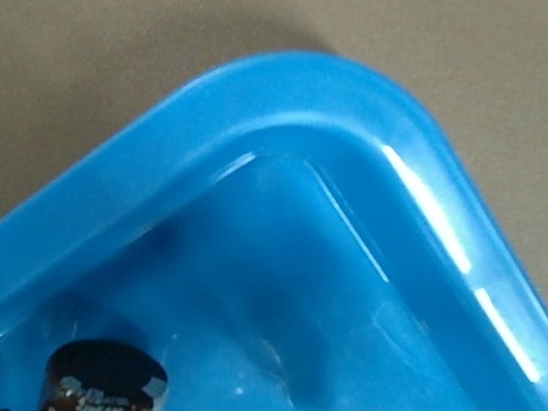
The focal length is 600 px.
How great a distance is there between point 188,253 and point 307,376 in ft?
0.16

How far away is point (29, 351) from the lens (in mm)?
150

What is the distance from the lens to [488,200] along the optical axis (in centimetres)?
15.6

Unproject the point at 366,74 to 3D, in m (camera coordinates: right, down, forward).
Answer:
(0.017, -0.024, 0.112)

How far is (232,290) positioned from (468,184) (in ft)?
0.21

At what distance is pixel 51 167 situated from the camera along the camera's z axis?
14.3 centimetres

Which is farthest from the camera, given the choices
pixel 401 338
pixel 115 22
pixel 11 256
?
pixel 401 338

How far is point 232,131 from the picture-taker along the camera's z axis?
113mm

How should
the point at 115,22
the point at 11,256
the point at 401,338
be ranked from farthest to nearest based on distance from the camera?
the point at 401,338, the point at 115,22, the point at 11,256

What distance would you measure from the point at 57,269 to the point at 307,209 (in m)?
0.06

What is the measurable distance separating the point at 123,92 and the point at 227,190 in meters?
0.03

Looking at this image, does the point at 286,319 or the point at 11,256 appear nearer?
the point at 11,256

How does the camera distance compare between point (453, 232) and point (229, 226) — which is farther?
point (229, 226)

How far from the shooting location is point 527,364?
0.13 m

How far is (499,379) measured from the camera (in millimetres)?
145

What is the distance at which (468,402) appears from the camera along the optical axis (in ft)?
0.55

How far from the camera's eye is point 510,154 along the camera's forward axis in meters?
0.15

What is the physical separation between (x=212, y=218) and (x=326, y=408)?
0.06 metres

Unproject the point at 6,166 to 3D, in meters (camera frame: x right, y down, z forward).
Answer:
(-0.066, -0.010, 0.141)

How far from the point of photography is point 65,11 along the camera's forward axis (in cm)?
13.5

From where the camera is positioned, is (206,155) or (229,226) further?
(229,226)

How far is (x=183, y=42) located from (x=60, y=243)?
0.06m

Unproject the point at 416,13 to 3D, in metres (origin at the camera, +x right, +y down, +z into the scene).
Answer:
(0.033, -0.045, 0.143)
